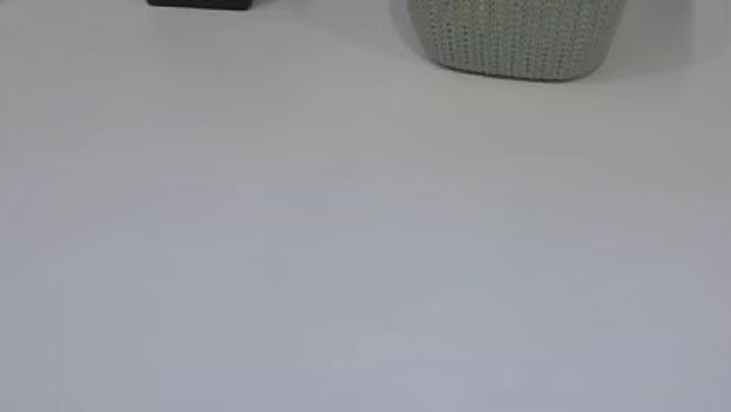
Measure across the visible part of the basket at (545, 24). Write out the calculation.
Physical span ≈ 13.2 cm
Opposite edges: (412, 18), (620, 18)
Span in the image = 620 - 412 = 208 px
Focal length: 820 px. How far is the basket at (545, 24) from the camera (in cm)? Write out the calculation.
Depth = focal length * physical span / span in the image = 820 * 13.2 / 208 = 52.0 cm
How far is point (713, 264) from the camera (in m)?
0.45
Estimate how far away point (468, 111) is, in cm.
52.9
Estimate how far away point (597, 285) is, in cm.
44.0
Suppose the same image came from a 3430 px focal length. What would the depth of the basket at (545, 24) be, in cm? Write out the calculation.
Depth = focal length * physical span / span in the image = 3430 * 13.2 / 208 = 217.7 cm
